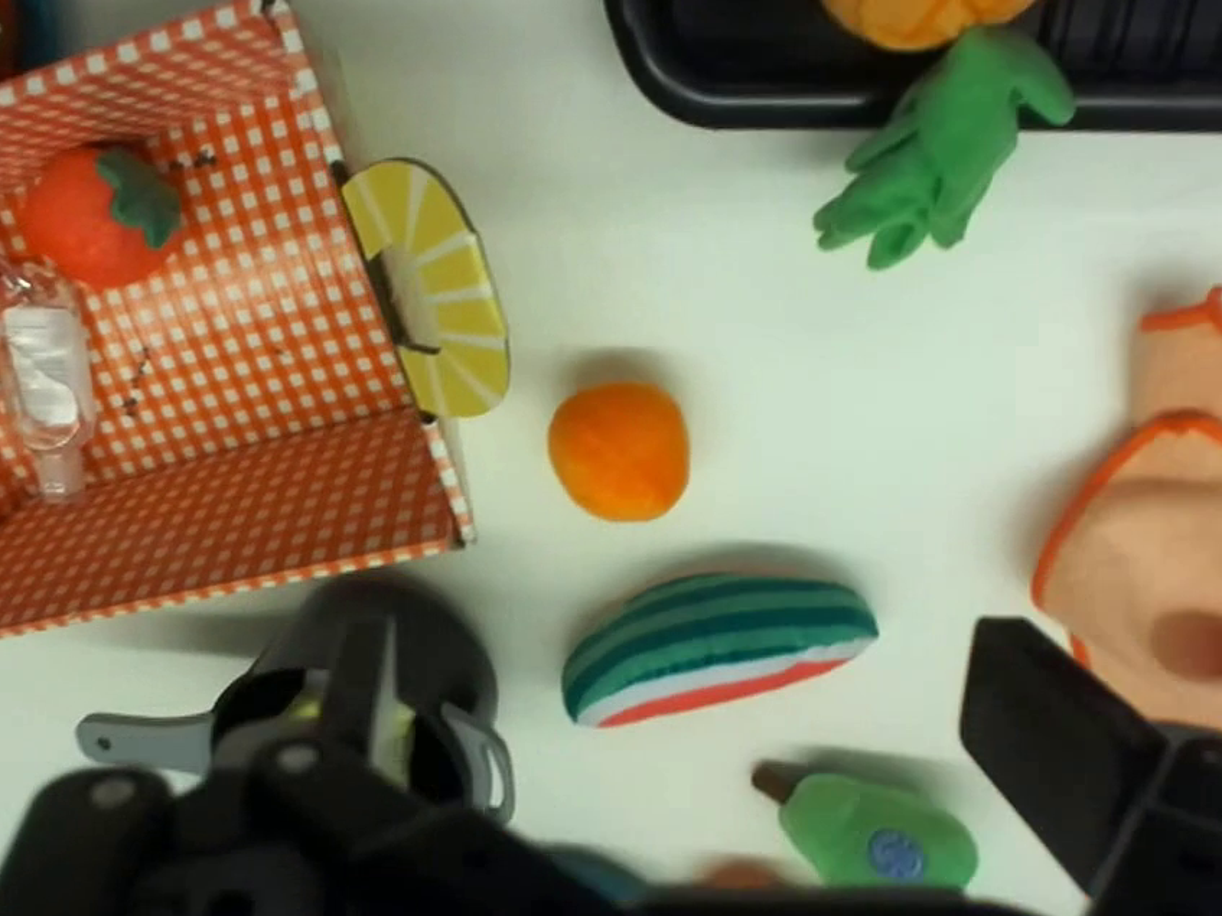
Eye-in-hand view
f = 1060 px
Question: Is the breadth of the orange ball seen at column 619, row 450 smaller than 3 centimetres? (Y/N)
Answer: N

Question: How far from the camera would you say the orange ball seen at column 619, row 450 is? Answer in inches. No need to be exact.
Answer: around 15 inches

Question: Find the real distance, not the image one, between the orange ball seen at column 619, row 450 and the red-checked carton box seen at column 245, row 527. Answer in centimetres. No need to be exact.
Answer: around 14 centimetres

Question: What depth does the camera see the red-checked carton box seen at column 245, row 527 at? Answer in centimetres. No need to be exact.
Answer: around 40 centimetres

